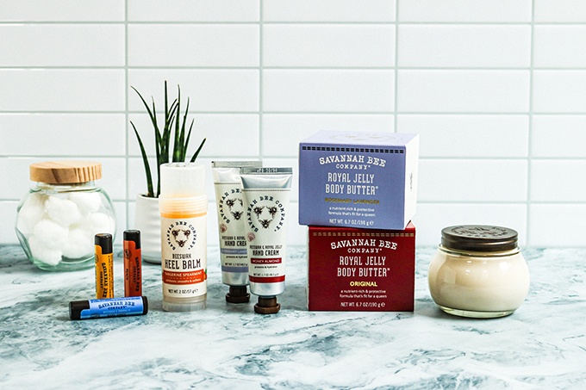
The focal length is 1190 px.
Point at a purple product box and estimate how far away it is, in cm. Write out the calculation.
Pixel: (358, 179)
Endpoints: (299, 182), (416, 176)
Size in pixels = √((416 - 299)² + (182 - 176)²) = 117 px
Actual size ≈ 10.1 cm
Distance = focal length × actual size / size in pixels = 1190 × 10.1 / 117 = 102.7 cm
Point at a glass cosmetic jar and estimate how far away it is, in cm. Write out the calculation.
Pixel: (64, 215)
Endpoints: (52, 269), (75, 161)
Size in pixels = √((75 - 52)² + (269 - 161)²) = 110 px
Actual size ≈ 10.9 cm
Distance = focal length × actual size / size in pixels = 1190 × 10.9 / 110 = 117.9 cm
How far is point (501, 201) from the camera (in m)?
1.295
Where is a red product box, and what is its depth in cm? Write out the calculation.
Pixel: (361, 269)
Endpoints: (308, 269), (414, 269)
Size in pixels = 414 - 308 = 106 px
Actual size ≈ 9.4 cm
Distance = focal length × actual size / size in pixels = 1190 × 9.4 / 106 = 105.5 cm
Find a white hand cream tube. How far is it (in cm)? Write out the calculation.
Pixel: (266, 232)
Endpoints: (266, 168), (266, 312)
Size in pixels = 312 - 168 = 144 px
Actual size ≈ 12.4 cm
Distance = focal length × actual size / size in pixels = 1190 × 12.4 / 144 = 102.5 cm
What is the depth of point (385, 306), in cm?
104.9
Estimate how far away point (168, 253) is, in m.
1.036
